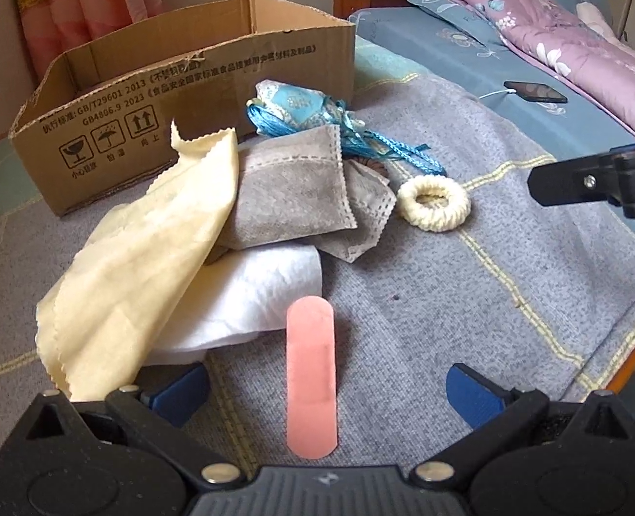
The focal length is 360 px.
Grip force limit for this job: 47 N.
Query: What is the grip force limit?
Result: The grip force limit is 47 N.
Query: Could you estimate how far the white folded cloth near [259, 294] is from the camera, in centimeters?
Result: 14.9 cm.
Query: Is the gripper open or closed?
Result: The gripper is open, with its jaws spread apart.
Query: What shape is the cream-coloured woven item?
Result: It is a ring with a hole in the middle.
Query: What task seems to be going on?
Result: It looks like small items are being picked up or sorted, perhaps into or out of the cardboard box.
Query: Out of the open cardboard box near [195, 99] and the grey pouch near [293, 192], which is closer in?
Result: The grey pouch.
